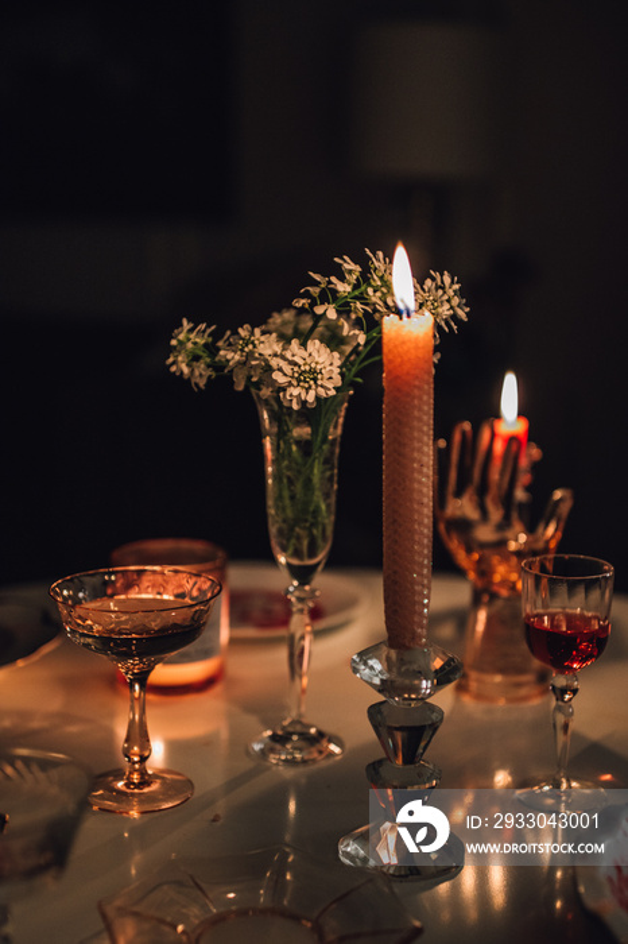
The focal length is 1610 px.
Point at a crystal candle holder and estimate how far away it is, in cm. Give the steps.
Location: (493, 556)
Edge pixels: (485, 424), (507, 701)
Size in the image = √((507 - 485)² + (701 - 424)²) = 278 px
Real size ≈ 16.3 cm
Distance from the camera = focal length × real size / size in the image = 1610 × 16.3 / 278 = 94.4 cm
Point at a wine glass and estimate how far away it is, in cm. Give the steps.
Location: (136, 647)
Edge pixels: (131, 567), (139, 812)
Size in the image = √((139 - 131)² + (812 - 567)²) = 245 px
Real size ≈ 12.1 cm
Distance from the camera = focal length × real size / size in the image = 1610 × 12.1 / 245 = 79.5 cm
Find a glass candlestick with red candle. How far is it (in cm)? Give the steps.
Location: (403, 598)
Edge pixels: (398, 873), (403, 252)
Size in the image = √((403 - 398)² + (873 - 252)²) = 621 px
Real size ≈ 27.6 cm
Distance from the camera = focal length × real size / size in the image = 1610 × 27.6 / 621 = 71.6 cm
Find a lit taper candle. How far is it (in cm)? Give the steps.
Location: (406, 463)
Edge pixels: (402, 248), (406, 645)
Size in the image = √((406 - 402)² + (645 - 248)²) = 397 px
Real size ≈ 17.5 cm
Distance from the camera = focal length × real size / size in the image = 1610 × 17.5 / 397 = 71.0 cm
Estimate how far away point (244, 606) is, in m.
1.065
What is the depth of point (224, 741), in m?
0.858
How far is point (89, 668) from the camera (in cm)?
96.0
